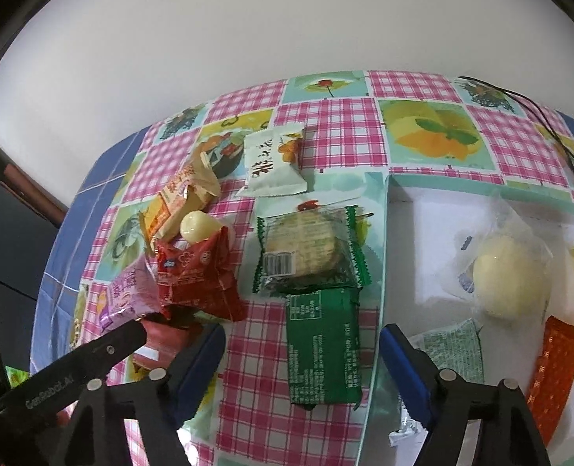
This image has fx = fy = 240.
How far back from the lens is the spot at pixel (289,107), in metres? Round it. Use a full sentence. -> The spot at pixel (289,107) lies at roughly 0.29 m from the camera.
distance the dark green packet at (321,352) and the light green packet at (453,348)
I need it in metres. Round it. Use a full sentence. -> A string stretched from the dark green packet at (321,352) to the light green packet at (453,348) would measure 0.08 m.
Along the viewing direction, how far away is the light green packet at (453,348), in metres? Round it. Use a full sentence. -> Relative to the camera, the light green packet at (453,348) sits at a depth of 0.10 m.
Guess how far the dark green packet at (321,352) is from the lens. I need it in metres. Round it. Use a full sentence. -> Seen from the camera, the dark green packet at (321,352) lies at a depth of 0.12 m.
Please compare the spot at pixel (267,177) and the spot at pixel (203,294) and say which is nearer to the camera. Use a full sentence. -> Weighing the spot at pixel (267,177) against the spot at pixel (203,294) for camera distance, the nearer is the spot at pixel (203,294).
